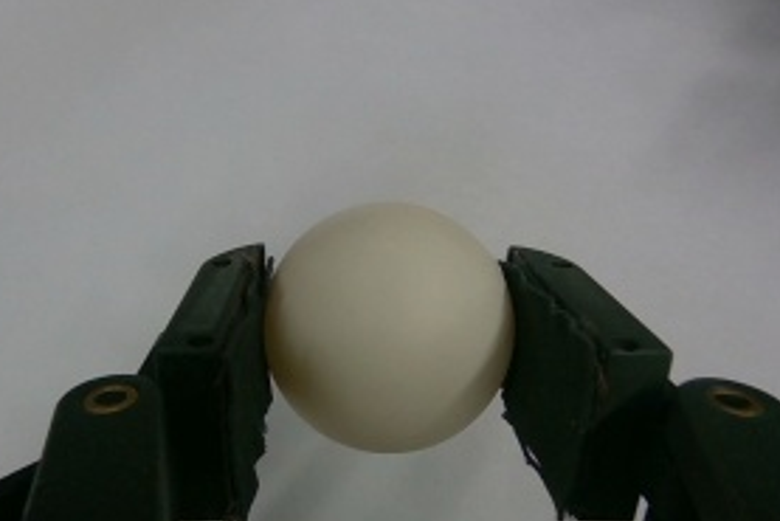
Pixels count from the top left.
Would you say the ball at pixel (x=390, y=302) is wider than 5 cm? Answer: no
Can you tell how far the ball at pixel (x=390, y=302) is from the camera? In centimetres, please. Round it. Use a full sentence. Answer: The camera sees the ball at pixel (x=390, y=302) at a depth of 8 cm.
